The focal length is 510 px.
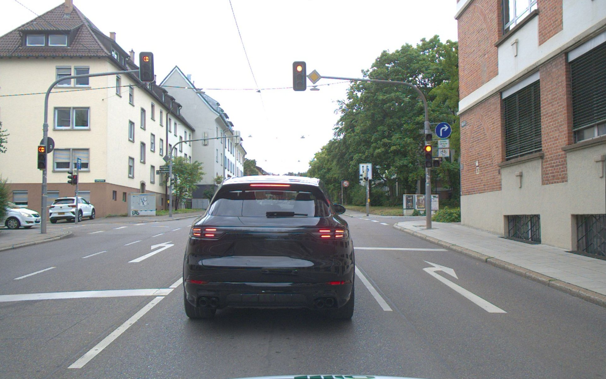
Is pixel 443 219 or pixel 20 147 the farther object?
pixel 20 147

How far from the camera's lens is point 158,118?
50.9m

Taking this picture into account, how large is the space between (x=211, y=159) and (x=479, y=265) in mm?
59760

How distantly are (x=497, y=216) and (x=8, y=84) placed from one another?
116ft

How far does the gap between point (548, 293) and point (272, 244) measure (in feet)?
16.6

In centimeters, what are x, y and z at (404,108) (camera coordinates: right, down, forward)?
(831, -638, 4384)

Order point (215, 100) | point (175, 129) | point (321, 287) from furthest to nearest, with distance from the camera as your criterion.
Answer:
point (215, 100) → point (175, 129) → point (321, 287)

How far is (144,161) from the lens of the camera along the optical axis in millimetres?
46290

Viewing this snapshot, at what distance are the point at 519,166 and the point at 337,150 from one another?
1829 inches

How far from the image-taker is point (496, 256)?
1138 cm

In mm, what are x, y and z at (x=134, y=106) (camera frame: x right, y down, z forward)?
(-14660, -6445, 43096)

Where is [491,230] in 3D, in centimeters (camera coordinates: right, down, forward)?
(612, 140, 1702)

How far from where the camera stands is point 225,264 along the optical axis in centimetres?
528

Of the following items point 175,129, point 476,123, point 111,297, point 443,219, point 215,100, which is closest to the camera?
point 111,297

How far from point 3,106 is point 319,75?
28.4 m

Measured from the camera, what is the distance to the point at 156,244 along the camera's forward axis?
14901 mm

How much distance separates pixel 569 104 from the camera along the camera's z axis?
482 inches

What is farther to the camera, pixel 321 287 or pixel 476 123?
pixel 476 123

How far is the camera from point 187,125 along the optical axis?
6348cm

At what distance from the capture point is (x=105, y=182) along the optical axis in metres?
36.8

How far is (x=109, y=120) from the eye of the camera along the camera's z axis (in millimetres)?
37203

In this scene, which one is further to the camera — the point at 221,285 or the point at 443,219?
the point at 443,219

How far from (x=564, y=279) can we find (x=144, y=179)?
42.1 metres
